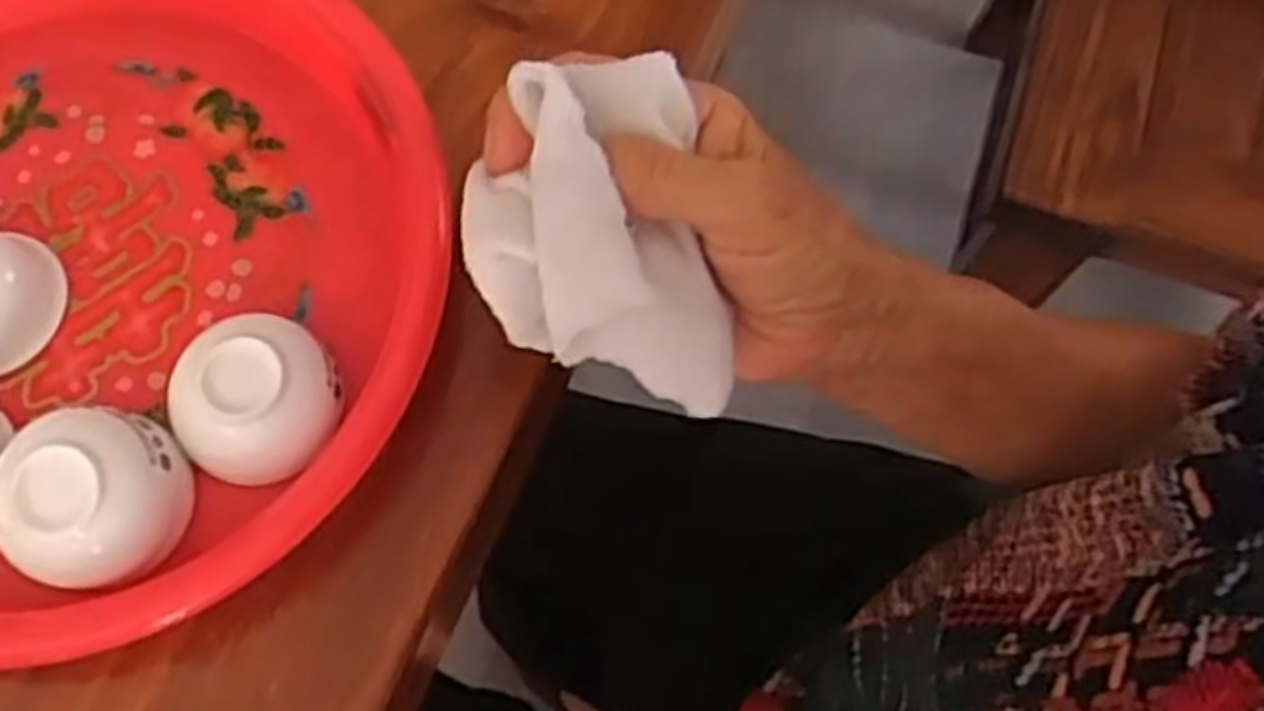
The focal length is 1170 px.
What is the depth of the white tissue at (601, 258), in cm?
30.8
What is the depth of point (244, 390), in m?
0.348
